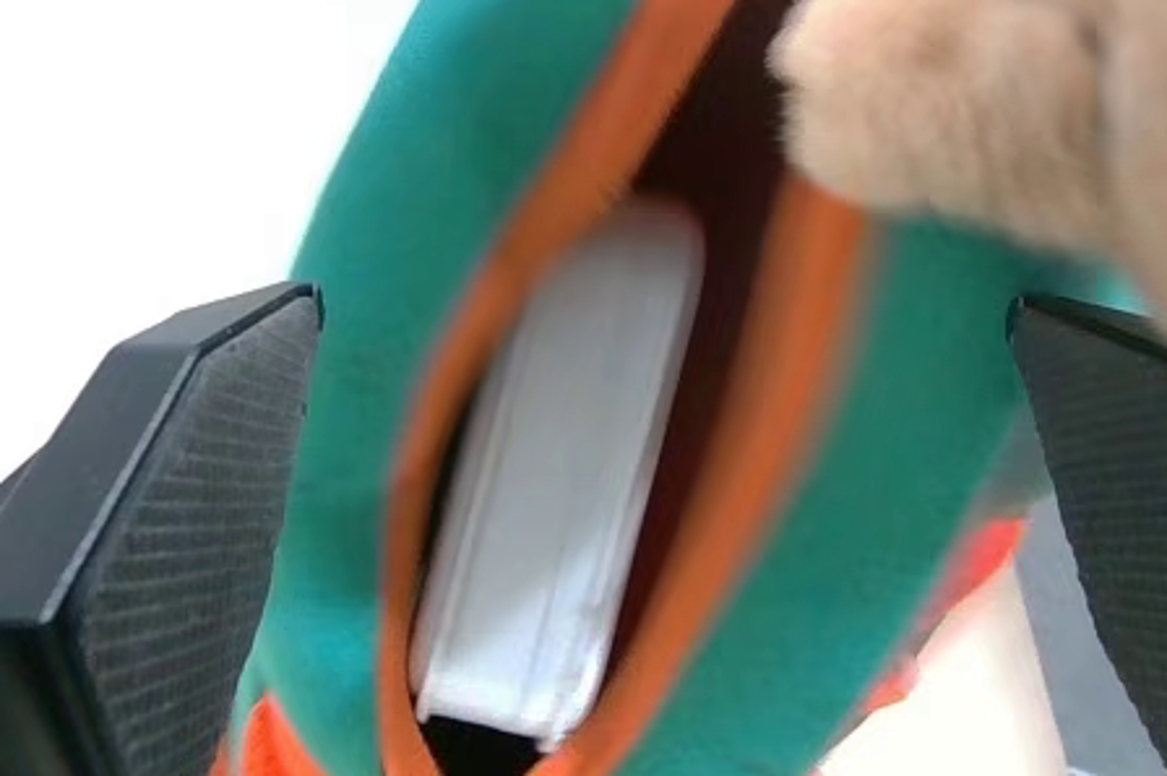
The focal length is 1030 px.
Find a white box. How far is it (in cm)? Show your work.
Location: (569, 488)
Edges: (458, 442), (648, 490)
Apparent size = sqrt((648 - 458)^2 + (490 - 442)^2) = 196 px
True size: about 2.4 cm
Distance = focal length * true size / apparent size = 1030 * 2.4 / 196 = 12.6 cm
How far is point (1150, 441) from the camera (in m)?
0.08
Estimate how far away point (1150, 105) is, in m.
0.07
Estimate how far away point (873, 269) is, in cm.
10.3
